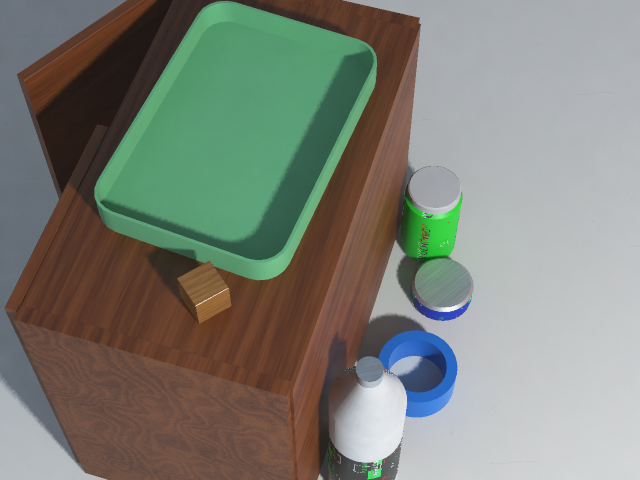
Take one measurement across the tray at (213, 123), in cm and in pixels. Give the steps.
Physical size ≈ 21.9 cm
Endpoints: (150, 93), (329, 180)
Size in the image = √((329 − 150)² + (180 − 93)²) = 199 px
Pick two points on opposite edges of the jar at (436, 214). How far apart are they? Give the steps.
Physical size ≈ 7.4 cm
Endpoints: (403, 210), (458, 218)
Size in the image = √((458 − 403)² + (218 − 210)²) = 56 px
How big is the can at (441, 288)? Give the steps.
Physical size ≈ 8.7 cm
Endpoints: (435, 319), (447, 259)
Size in the image = √((447 − 435)² + (319 − 259)²) = 61 px
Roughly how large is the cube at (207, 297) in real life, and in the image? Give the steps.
Physical size ≈ 4.9 cm
Endpoints: (192, 270), (216, 313)
Size in the image = √((216 − 192)² + (313 − 270)²) = 49 px
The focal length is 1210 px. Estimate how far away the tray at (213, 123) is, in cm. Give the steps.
Depth = focal length × physical size / size in the image = 1210 × 21.9 / 199 = 133.2 cm
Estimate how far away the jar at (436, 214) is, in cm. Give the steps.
Depth = focal length × physical size / size in the image = 1210 × 7.4 / 56 = 159.9 cm
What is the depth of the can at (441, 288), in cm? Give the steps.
Depth = focal length × physical size / size in the image = 1210 × 8.7 / 61 = 172.6 cm
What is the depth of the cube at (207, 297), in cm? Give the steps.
Depth = focal length × physical size / size in the image = 1210 × 4.9 / 49 = 121.0 cm
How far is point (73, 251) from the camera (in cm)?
124.2
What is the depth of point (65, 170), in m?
1.527
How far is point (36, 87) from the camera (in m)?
1.383
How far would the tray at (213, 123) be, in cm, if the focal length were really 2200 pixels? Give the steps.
Depth = focal length × physical size / size in the image = 2200 × 21.9 / 199 = 242.1 cm
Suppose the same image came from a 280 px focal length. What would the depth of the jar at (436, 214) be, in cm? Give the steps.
Depth = focal length × physical size / size in the image = 280 × 7.4 / 56 = 37.0 cm
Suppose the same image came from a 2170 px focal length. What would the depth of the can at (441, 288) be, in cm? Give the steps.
Depth = focal length × physical size / size in the image = 2170 × 8.7 / 61 = 309.5 cm
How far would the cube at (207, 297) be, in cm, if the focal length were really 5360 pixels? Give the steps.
Depth = focal length × physical size / size in the image = 5360 × 4.9 / 49 = 536.0 cm
